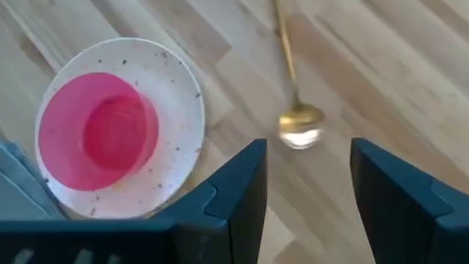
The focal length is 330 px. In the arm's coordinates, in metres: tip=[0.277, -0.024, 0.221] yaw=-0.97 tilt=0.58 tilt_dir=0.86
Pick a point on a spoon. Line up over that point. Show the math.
Spoon: pixel (291, 65)
Where the gripper would land: (328, 159)
Gap right in the picture ≈ -0.036 m
Gap up in the picture ≈ 0.100 m
Picture right, in the arm's axes = (cos(yaw), sin(yaw)) = (cos(-0.97), sin(-0.97)) = (0.565, -0.825)
Picture up, in the arm's axes = (-sin(yaw), cos(yaw)) = (0.825, 0.565)
Move = gap right × picture right + gap up × picture up = -0.036 × (0.565, -0.825) + 0.100 × (0.825, 0.565) = (0.062, 0.086) m
Target = tip + move = (0.277, -0.024) + (0.062, 0.086) = (0.339, 0.062) m
Distance to move = √(0.062² + 0.086²) = 0.106 m
Lined up to begin with (within 0.02 m)? 0.106 ≥ 0.02, so no
